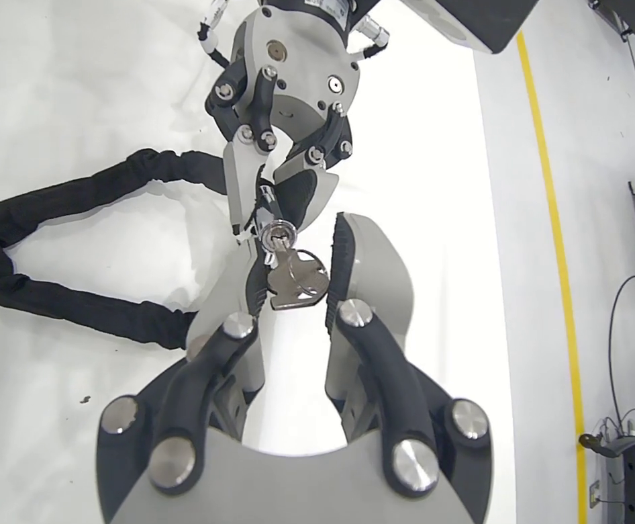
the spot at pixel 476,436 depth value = 0.068 meters
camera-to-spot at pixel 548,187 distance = 1.730 meters
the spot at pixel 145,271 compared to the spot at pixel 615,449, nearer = The spot at pixel 145,271
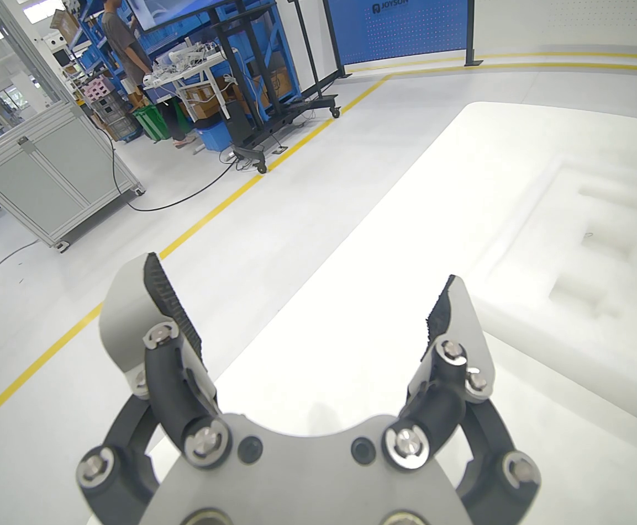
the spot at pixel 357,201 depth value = 1.502 meters
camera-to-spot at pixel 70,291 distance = 1.687 meters
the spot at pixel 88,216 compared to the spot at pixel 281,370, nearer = The spot at pixel 281,370
